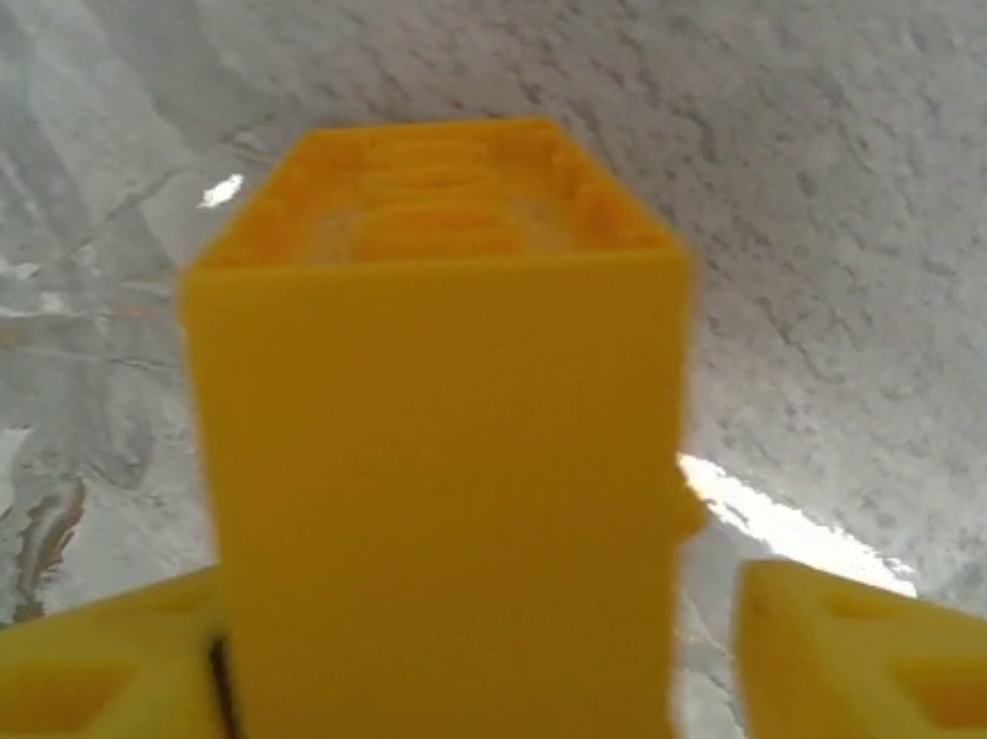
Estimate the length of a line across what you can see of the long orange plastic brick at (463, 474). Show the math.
Physical size ≈ 3.2 cm
Opposite edges: (212, 485), (677, 465)
Size in pixels = sqrt((677 - 212)^2 + (485 - 465)^2) = 465 px
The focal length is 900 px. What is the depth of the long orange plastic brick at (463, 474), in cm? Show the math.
Depth = focal length * physical size / size in pixels = 900 * 3.2 / 465 = 6.2 cm
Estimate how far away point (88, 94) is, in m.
0.120
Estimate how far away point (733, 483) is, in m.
0.129
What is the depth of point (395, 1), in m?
0.113
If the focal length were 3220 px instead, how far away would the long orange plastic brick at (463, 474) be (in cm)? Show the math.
Depth = focal length * physical size / size in pixels = 3220 * 3.2 / 465 = 22.2 cm
